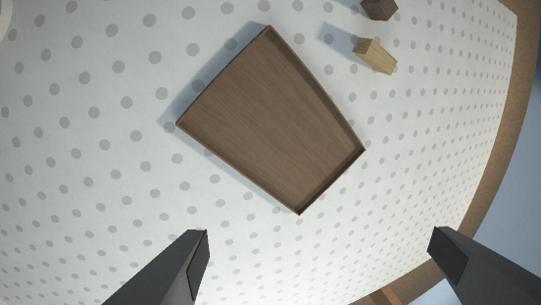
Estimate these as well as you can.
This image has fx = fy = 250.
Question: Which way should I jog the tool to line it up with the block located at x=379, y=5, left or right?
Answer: Right.

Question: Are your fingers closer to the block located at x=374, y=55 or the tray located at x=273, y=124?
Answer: The tray.

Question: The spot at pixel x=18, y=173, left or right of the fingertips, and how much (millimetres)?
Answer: Left: 363 millimeters.

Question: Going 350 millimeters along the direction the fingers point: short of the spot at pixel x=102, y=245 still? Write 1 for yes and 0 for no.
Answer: 0

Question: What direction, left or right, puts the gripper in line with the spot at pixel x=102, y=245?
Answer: Left.

